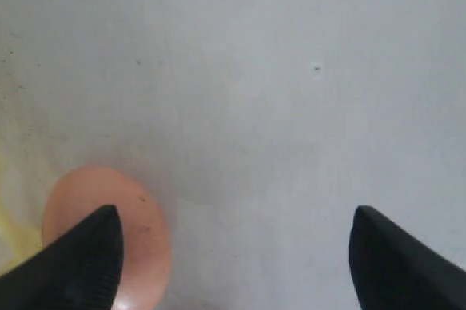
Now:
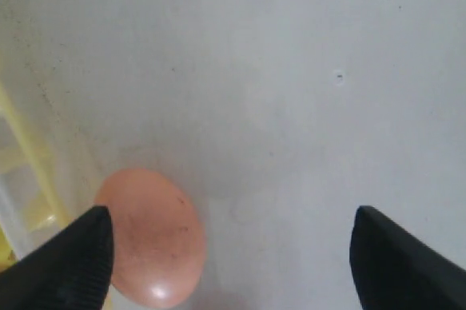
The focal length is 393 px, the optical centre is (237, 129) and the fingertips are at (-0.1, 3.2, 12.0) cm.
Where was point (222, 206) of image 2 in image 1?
[197, 210]
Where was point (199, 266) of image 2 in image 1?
[165, 273]
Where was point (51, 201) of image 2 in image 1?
out of view
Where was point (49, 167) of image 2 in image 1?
out of view
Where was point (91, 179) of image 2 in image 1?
[46, 180]
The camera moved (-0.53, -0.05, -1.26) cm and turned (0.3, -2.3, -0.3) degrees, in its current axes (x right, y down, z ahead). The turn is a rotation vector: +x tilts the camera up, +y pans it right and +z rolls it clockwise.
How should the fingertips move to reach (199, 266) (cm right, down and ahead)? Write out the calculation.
Same point in image 1: (165, 273)
Lens distortion: small
Without the rotation = (165, 273) rotated by (-0.3, 2.3, 0.3) degrees = (180, 274)
Parallax in x = 180 - 199 = -19 px
Pixels from centre = 180 - 237 = -57 px
Depth = (focal length * move right - pixels from centre * move ahead) / parallax = (393 * (-0.53) - (-57) * (-1.26)) / (-19) = (-208.29 - 71.82) / (-19) = -280.11 / (-19) = 14.7 cm
Right of the camera = (x - centre x) * depth / focal length = (199 - 237) * 14.7 / 393 = -1.4 cm
Down from the camera = (y - centre y) * depth / focal length = (266 - 129) * 14.7 / 393 = 5.1 cm
From the fingertips = (right, down, depth) - fingertips = (-1.4, 5.1, 14.7) - (-0.1, 3.2, 12.0) = (-1.3, 1.9, 2.7) cm
Would closing now pinch that exact spot? no
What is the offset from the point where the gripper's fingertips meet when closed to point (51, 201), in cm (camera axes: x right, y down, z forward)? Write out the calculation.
Same point in image 1: out of view, so can't triangulate
Depth: about 15.9 cm
Right of the camera = (x - centre x) * depth / focal length = (51 - 237) * 15.9 / 393 = -7.5 cm
Down from the camera = (y - centre y) * depth / focal length = (201 - 129) * 15.9 / 393 = 2.9 cm
From the fingertips = (right, down, depth) - fingertips = (-7.5, 2.9, 15.9) - (-0.1, 3.2, 12.0) = (-7.4, -0.3, 3.9) cm
Would closing now pinch that exact spot? no
